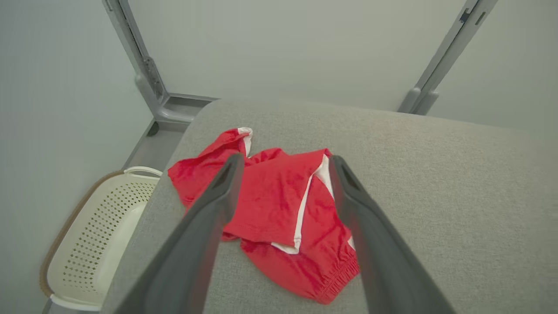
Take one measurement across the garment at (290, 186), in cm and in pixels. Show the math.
Physical size ≈ 16.4 cm
Opposite edges: (241, 249), (320, 149)
Size in pixels = √((320 - 241)² + (249 - 149)²) = 127 px
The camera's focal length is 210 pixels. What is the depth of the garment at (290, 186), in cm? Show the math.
Distance = focal length · physical size / size in pixels = 210 · 16.4 / 127 = 27.1 cm
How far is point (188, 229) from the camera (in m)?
0.065
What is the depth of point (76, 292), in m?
0.448
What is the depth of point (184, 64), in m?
0.775
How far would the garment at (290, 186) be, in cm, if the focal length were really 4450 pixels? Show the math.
Distance = focal length · physical size / size in pixels = 4450 · 16.4 / 127 = 574.6 cm
